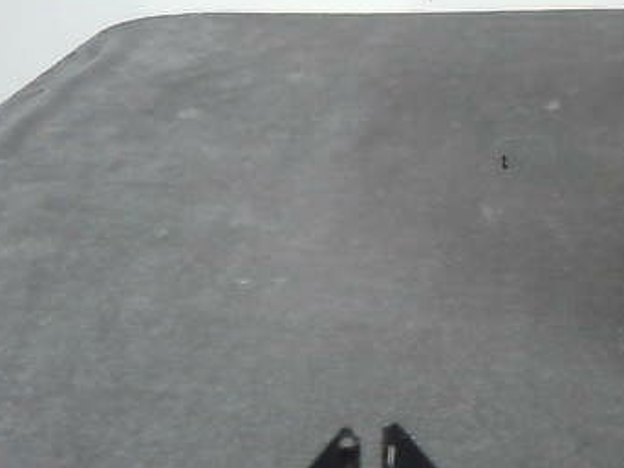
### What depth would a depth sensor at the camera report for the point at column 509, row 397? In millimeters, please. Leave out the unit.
297

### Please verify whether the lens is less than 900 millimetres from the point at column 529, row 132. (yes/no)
Yes

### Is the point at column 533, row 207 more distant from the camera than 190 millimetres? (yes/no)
Yes

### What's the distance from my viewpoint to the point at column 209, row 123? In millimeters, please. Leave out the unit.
540

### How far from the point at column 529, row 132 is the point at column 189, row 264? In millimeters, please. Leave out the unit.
220

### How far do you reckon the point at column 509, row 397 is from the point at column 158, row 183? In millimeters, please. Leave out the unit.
250

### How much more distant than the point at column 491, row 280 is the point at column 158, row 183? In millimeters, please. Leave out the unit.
109

